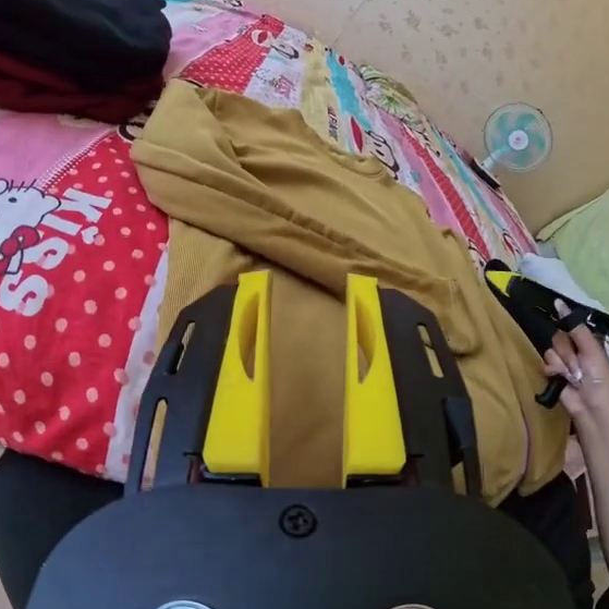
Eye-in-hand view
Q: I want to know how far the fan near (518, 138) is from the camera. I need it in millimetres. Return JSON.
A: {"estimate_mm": 1291}
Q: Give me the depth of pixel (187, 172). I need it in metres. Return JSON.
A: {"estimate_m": 0.24}
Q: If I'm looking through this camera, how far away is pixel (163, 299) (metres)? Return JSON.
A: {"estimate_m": 0.21}
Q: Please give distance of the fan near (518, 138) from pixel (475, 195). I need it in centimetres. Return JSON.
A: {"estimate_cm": 70}
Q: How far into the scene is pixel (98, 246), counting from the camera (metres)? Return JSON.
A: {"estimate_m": 0.20}
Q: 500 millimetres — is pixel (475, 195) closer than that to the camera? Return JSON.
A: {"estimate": false}
